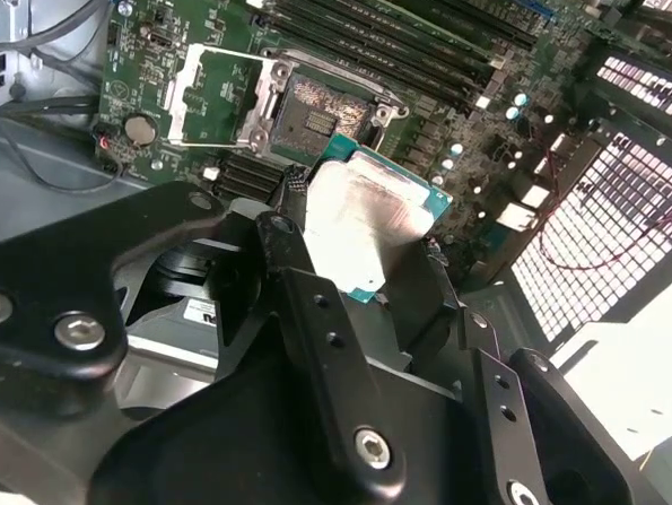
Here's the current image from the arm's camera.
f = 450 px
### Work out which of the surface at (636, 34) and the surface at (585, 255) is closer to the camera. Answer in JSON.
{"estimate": "surface at (636, 34)"}

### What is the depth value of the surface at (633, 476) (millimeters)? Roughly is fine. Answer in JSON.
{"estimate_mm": 87}

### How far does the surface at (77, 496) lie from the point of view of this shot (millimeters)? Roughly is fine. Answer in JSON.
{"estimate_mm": 52}

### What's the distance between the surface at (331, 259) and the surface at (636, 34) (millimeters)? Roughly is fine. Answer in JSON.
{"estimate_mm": 189}

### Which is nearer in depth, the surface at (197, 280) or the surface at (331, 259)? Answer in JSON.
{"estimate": "surface at (197, 280)"}

